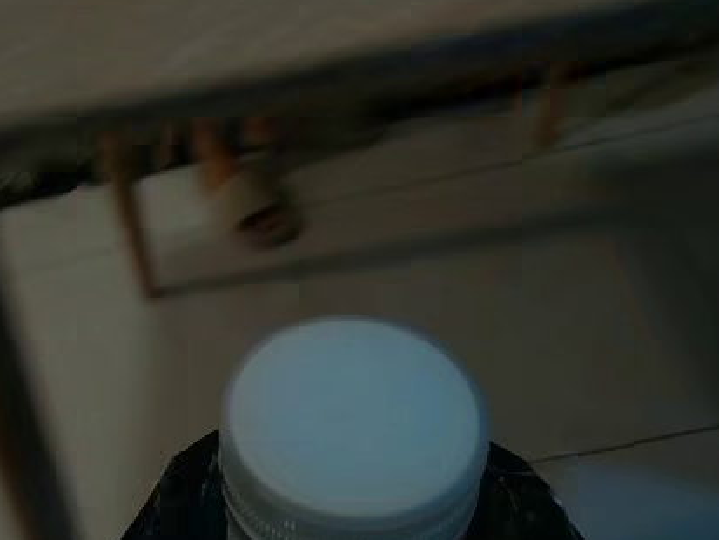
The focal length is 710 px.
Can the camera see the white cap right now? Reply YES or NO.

YES

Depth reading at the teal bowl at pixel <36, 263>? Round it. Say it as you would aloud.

not found

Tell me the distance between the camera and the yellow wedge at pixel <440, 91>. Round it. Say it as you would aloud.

not found

